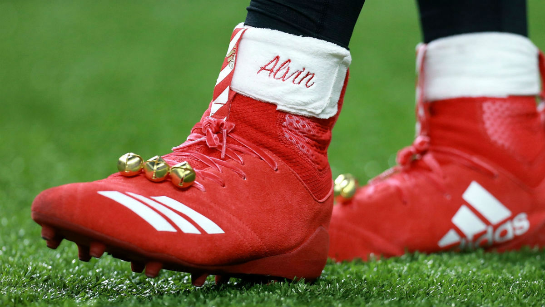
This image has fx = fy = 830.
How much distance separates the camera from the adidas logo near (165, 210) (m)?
approx. 0.781 meters
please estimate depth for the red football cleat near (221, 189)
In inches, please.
approx. 32.3 inches
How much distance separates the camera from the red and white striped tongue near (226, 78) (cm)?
approx. 86.9 centimeters
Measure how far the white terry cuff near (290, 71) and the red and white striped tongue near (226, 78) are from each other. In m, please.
approx. 0.070 meters
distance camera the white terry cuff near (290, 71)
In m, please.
approx. 0.850 meters
